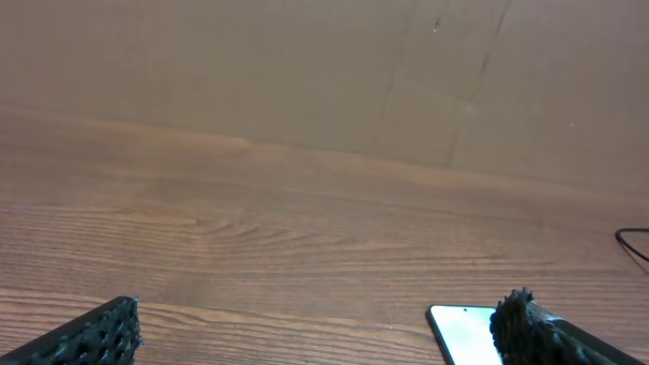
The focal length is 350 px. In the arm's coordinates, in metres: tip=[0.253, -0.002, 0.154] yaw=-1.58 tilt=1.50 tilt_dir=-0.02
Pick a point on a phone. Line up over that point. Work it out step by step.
Phone: at (459, 322)
Where the gripper would land: below the picture
Gap right in the picture ≈ 0.169 m
Gap up in the picture ≈ 0.148 m
Picture right, in the arm's axes = (cos(yaw), sin(yaw)) = (cos(-1.58), sin(-1.58)) = (-0.009, -1.000)
Picture up, in the arm's axes = (-sin(yaw), cos(yaw)) = (1.000, -0.009)
Move = gap right × picture right + gap up × picture up = 0.169 × (-0.009, -1.000) + 0.148 × (1.000, -0.009) = (0.146, -0.170) m
New position = tip + move = (0.253, -0.002) + (0.146, -0.170) = (0.399, -0.172) m
Distance to move = √(0.146² + (-0.170)²) = 0.224 m
Lined up before the move (within 0.02 m)? 0.224 ≥ 0.02, so no
